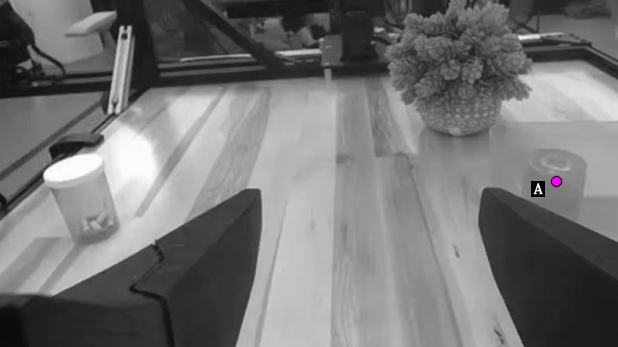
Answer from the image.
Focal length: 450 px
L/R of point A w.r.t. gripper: Right.
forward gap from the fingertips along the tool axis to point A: 7.1 inches.
